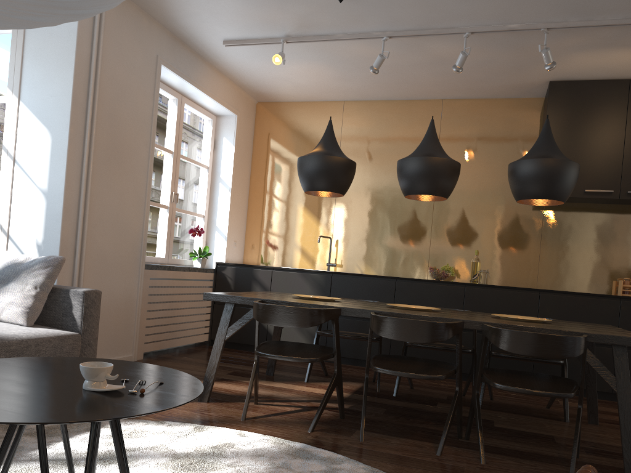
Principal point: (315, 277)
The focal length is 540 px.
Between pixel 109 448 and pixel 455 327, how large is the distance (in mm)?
1743

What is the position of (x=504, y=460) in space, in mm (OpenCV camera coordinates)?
(948, 922, 2736)

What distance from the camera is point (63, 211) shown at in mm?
3676

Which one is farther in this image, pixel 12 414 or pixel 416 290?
pixel 416 290

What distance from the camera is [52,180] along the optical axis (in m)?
3.70

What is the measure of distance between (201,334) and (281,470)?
3.52m

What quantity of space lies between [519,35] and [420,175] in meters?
1.66

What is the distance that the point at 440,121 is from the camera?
5.71 meters

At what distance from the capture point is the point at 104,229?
160 inches

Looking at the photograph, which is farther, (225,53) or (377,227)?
(377,227)

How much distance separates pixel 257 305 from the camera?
3.01 meters

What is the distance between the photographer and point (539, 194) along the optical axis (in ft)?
10.6

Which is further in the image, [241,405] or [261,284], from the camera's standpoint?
[261,284]

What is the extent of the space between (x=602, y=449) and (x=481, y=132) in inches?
138

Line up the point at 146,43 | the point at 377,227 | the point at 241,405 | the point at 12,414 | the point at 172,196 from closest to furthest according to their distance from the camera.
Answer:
the point at 12,414, the point at 241,405, the point at 146,43, the point at 172,196, the point at 377,227

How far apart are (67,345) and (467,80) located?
416 centimetres

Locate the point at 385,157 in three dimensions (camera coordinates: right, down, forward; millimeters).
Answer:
(755, -1297, 5882)

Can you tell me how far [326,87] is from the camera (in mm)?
5641

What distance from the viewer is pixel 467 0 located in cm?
369

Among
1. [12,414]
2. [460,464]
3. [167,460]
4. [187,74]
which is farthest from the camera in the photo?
[187,74]

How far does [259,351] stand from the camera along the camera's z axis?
10.1ft

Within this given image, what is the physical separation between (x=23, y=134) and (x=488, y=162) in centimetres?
419

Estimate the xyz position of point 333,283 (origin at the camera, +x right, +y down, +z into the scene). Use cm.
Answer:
(17, 6, 531)
